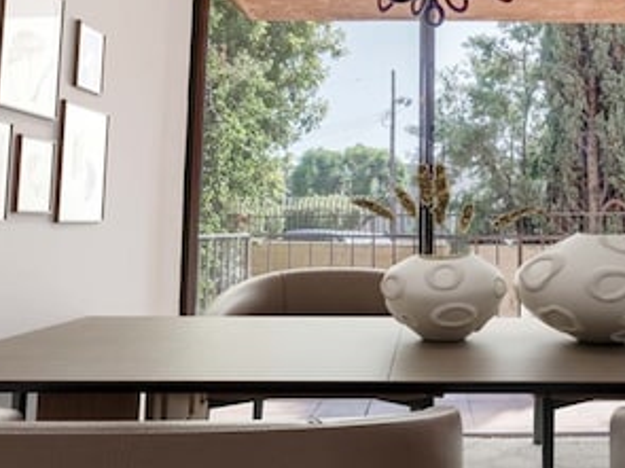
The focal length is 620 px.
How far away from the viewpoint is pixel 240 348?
1.44 meters

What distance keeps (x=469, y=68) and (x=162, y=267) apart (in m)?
1.93

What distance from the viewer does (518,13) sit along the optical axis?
10.8ft

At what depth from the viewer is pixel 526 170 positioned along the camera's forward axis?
3278 millimetres

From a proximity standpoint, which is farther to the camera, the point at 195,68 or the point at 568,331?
the point at 195,68

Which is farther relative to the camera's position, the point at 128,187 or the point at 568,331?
the point at 128,187

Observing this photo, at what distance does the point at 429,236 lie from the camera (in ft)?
10.7

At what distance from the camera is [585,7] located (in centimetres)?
322

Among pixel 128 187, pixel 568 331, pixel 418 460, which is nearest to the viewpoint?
pixel 418 460

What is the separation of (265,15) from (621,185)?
2226 mm

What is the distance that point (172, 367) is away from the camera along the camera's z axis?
49.9 inches

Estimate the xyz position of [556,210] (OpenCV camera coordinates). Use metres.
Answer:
(1.34, -0.12, 3.26)

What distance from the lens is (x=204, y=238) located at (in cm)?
353

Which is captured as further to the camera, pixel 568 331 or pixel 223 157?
pixel 223 157

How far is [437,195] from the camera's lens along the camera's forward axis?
4.22 ft

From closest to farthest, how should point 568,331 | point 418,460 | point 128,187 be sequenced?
point 418,460 < point 568,331 < point 128,187

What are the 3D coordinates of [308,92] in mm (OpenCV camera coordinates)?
(-12, -802, 3500)

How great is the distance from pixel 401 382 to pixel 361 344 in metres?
0.38

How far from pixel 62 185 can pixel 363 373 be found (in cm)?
160

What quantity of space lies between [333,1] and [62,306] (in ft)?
6.80

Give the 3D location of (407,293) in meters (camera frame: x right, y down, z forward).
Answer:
(0.21, 0.13, 1.36)

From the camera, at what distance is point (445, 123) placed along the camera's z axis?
3.31 metres

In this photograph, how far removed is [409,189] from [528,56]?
1.02 meters
